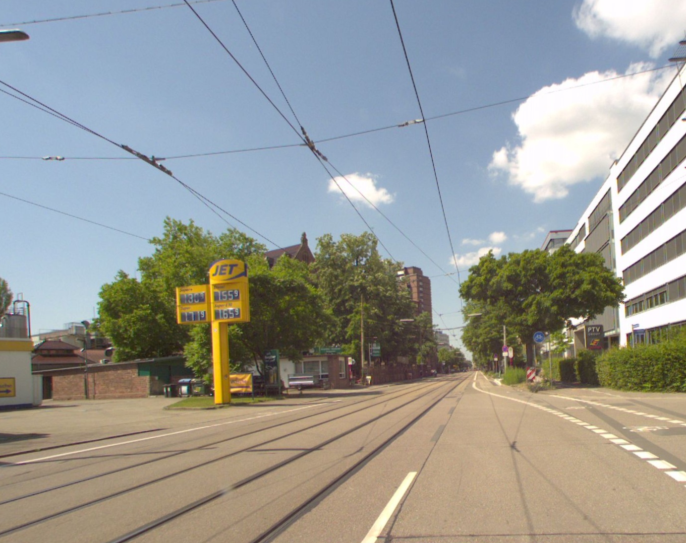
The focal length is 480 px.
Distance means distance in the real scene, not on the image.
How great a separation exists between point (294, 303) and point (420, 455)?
30812 mm

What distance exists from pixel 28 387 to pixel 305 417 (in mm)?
25300

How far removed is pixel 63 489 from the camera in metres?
7.94

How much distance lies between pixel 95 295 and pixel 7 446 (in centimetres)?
3923

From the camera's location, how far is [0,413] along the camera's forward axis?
33421 millimetres

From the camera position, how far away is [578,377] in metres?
29.8

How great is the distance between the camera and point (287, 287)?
37359mm

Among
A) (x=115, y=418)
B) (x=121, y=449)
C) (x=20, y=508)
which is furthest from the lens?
(x=115, y=418)

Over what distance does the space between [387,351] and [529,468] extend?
7011 cm

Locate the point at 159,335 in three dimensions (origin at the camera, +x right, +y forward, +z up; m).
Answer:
(-16.23, 48.36, -6.13)

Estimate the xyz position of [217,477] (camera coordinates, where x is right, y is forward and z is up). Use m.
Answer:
(-1.89, 7.55, -3.13)

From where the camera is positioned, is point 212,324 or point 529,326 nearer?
point 529,326

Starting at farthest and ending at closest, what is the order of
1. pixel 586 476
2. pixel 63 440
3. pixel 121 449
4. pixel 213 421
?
pixel 213 421
pixel 63 440
pixel 121 449
pixel 586 476

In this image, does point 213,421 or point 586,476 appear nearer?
point 586,476

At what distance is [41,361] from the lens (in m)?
61.2

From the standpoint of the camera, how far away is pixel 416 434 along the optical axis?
10858 millimetres

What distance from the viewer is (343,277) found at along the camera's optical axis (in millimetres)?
70425

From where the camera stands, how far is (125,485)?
25.1 ft

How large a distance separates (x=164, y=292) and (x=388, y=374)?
30.6 m

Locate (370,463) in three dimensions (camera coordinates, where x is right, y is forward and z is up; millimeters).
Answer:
(438, 7683, -3117)

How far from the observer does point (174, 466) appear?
906 centimetres

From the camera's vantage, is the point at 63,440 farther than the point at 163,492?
Yes

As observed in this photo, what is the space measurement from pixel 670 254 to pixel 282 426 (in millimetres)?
32017
